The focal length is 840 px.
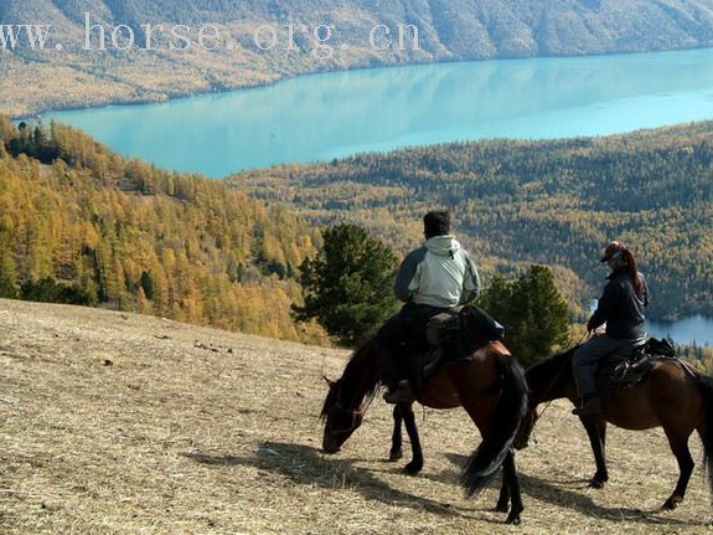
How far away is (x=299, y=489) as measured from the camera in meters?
10.0

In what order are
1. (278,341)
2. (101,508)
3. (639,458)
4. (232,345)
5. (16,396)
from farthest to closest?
(278,341)
(232,345)
(639,458)
(16,396)
(101,508)

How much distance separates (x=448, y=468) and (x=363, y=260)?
23962 millimetres

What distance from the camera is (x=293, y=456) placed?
37.8 feet

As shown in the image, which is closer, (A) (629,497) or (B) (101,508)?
(B) (101,508)

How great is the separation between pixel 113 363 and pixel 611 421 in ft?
29.1

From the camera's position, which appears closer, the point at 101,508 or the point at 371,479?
the point at 101,508

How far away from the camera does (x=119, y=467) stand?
9.45 meters

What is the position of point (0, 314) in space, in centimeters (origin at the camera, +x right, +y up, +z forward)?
(-783, -104, 1861)

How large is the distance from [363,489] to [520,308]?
93.4ft

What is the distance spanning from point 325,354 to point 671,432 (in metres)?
16.3

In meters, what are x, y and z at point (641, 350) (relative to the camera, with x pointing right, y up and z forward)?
(4.14, -1.21, 12.01)

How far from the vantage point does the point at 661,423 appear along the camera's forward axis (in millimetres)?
11884

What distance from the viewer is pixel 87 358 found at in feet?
50.8

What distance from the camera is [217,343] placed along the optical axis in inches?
938

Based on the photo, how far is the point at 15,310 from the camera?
22.4 m

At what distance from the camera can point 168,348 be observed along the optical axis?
18559 mm

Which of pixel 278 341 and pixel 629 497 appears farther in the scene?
pixel 278 341

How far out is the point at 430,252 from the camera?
11.0 m

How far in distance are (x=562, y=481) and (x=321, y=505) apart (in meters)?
4.91

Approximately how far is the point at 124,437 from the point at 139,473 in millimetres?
1412

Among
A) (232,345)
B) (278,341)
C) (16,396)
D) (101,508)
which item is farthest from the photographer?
(278,341)

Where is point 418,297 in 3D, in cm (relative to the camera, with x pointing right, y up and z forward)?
(83, -40, 1114)
